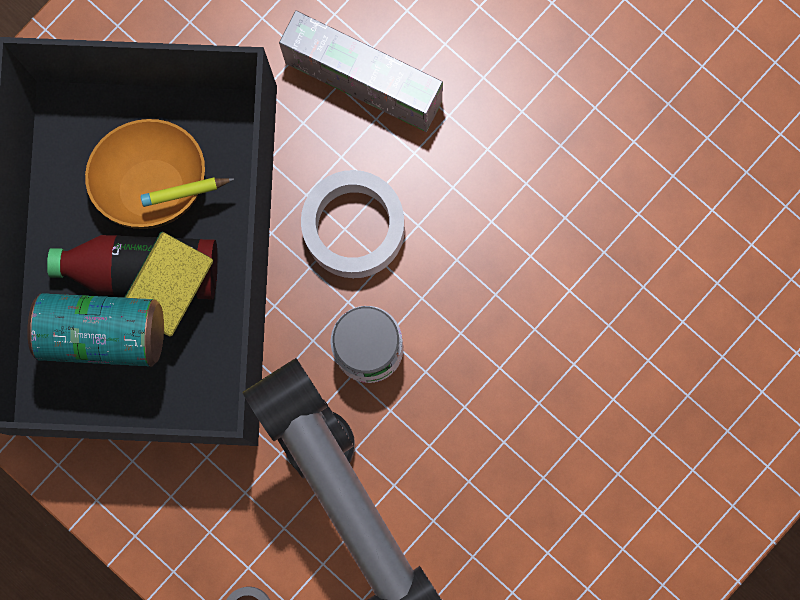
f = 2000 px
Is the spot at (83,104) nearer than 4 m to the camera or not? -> yep
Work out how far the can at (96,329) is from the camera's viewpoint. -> roughly 1.9 m
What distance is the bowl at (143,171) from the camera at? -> roughly 2.1 m
